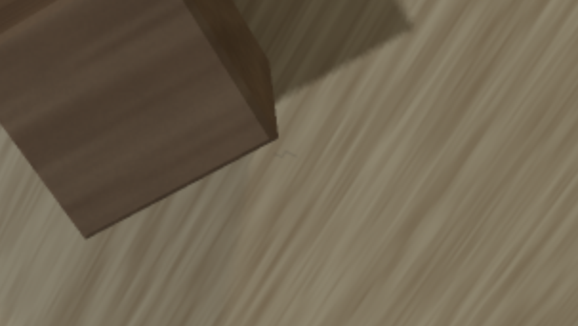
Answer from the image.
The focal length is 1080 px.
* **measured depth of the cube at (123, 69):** 18.1 cm.
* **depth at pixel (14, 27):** 17.8 cm.
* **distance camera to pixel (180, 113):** 18.5 cm.
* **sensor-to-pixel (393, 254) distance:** 24.7 cm.
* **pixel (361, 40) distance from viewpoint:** 22.4 cm.
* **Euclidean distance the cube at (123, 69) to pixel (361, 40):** 6.2 cm.
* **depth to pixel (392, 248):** 24.6 cm.
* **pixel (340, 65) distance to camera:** 22.6 cm.
